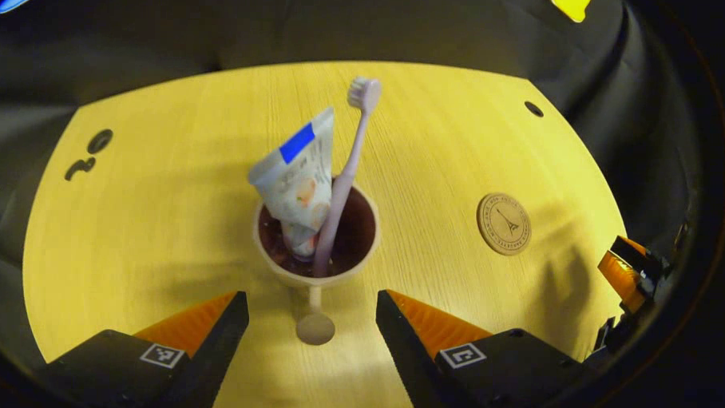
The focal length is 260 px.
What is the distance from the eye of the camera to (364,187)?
277 mm

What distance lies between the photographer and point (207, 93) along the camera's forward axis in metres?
0.297

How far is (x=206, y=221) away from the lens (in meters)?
0.219

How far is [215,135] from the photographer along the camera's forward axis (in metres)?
0.267

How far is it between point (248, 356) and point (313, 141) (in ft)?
0.698

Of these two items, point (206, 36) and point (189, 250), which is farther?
point (206, 36)

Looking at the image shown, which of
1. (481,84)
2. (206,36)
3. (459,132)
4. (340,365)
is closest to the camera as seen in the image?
(340,365)

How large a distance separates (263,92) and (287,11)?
142 millimetres

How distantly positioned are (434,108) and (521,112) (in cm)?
25.9

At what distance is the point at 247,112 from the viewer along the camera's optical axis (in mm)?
294

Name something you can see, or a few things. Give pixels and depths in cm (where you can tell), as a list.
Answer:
- cup [354, 234]
- coaster [504, 223]: 29.2 cm
- desktop [162, 225]: 20.3 cm
- toothpaste [298, 182]: 10.2 cm

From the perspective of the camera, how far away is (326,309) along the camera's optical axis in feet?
0.691

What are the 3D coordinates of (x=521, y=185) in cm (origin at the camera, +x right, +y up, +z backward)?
(24.6, 2.5, -33.5)

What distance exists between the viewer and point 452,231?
27.3cm

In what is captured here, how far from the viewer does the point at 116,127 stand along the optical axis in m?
0.233

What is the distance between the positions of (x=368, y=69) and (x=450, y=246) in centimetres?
34.8

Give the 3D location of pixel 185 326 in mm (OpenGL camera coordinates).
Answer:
(-79, -70, -87)

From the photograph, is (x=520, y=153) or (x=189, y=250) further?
(x=520, y=153)
